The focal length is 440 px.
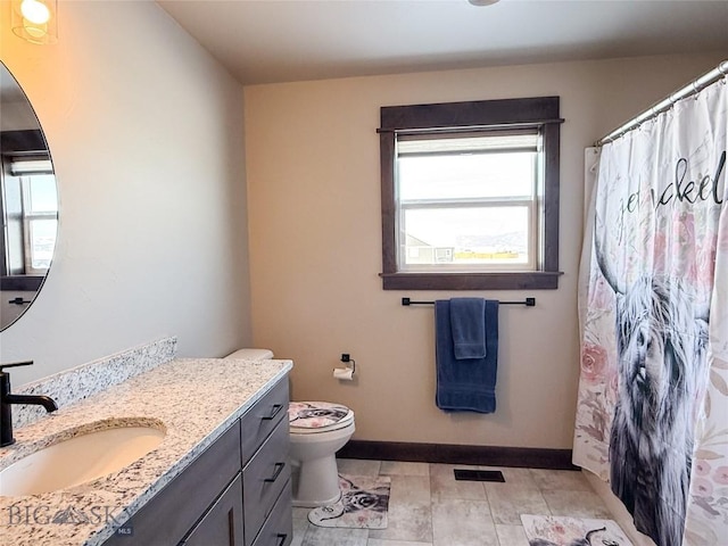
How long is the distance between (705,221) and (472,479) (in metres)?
1.76

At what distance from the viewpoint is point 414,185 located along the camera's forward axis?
8.78 feet

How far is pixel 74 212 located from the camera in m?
1.41

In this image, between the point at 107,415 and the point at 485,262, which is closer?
the point at 107,415

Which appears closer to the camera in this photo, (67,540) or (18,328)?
(67,540)

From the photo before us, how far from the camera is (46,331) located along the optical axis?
1302 millimetres

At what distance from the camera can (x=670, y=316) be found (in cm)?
163

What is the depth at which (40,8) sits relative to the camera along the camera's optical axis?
4.00ft

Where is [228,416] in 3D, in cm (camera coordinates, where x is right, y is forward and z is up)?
(-37, 119, -39)

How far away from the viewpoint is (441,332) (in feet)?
8.38

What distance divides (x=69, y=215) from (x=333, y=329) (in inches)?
63.5

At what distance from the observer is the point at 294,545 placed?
1.91 metres

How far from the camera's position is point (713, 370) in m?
1.31

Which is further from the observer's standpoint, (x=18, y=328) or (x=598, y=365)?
(x=598, y=365)

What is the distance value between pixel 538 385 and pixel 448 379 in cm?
54

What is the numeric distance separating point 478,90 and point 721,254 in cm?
162

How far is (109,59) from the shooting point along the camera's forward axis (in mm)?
1567

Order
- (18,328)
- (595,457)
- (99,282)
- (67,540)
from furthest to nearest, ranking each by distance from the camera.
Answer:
(595,457), (99,282), (18,328), (67,540)

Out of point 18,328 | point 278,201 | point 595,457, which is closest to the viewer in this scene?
point 18,328

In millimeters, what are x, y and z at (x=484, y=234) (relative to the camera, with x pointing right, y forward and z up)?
(727, 2637, 231)

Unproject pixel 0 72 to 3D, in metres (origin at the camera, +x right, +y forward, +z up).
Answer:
(-0.97, 1.16, 0.53)

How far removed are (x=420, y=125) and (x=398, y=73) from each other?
334mm

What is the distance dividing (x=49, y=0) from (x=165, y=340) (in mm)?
1216
